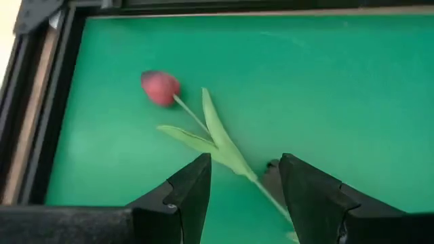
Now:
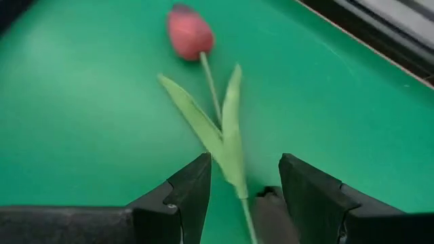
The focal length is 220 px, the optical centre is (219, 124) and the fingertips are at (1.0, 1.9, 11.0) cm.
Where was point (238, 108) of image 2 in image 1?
[218, 119]
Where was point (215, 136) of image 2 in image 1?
[211, 147]
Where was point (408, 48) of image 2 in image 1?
out of view
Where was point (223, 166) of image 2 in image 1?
[227, 164]
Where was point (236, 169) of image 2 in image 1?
[240, 163]
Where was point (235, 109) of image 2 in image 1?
[216, 121]
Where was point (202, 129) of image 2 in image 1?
[201, 146]
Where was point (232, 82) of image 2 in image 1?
[204, 102]
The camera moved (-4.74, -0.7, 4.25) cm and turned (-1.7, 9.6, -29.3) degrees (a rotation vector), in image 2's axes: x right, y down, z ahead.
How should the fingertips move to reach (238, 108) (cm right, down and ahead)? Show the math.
Match in image 1: (218, 119)
Lens distortion: small
With the camera's turn undone = (218, 119) rotated by (1.7, -9.6, 29.3) degrees = (187, 103)
Shift in x = 187 - 238 = -51 px
Pixels from centre = 187 - 219 = -32 px
Depth = (focal length * move right - pixels from centre * move ahead) / shift = (220 * (-4.74) - (-32) * 4.25) / (-51) = (-1042.8 - (-136)) / (-51) = -906.8 / (-51) = 17.8 cm
Right of the camera = (x - centre x) * depth / focal length = (238 - 219) * 17.8 / 220 = 1.5 cm
Down from the camera = (y - centre y) * depth / focal length = (108 - 124) * 17.8 / 220 = -1.3 cm
From the fingertips = (right, down, depth) - fingertips = (1.5, -1.3, 17.8) - (1.0, 1.9, 11.0) = (0.5, -3.2, 6.8) cm
Would closing now pinch that exact spot? no
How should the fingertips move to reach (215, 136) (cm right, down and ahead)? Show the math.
Match in image 1: (211, 147)
Lens distortion: small
With the camera's turn undone = (211, 147) rotated by (1.7, -9.6, 29.3) degrees = (166, 125)
Shift in x = 166 - 215 = -49 px
Pixels from centre = 166 - 219 = -53 px
Depth = (focal length * move right - pixels from centre * move ahead) / shift = (220 * (-4.74) - (-53) * 4.25) / (-49) = (-1042.8 - (-225.25)) / (-49) = -817.55 / (-49) = 16.7 cm
Right of the camera = (x - centre x) * depth / focal length = (215 - 219) * 16.7 / 220 = -0.3 cm
Down from the camera = (y - centre y) * depth / focal length = (136 - 124) * 16.7 / 220 = 0.9 cm
From the fingertips = (right, down, depth) - fingertips = (-0.3, 0.9, 16.7) - (1.0, 1.9, 11.0) = (-1.3, -1.0, 5.7) cm
Would closing now pinch that exact spot? no
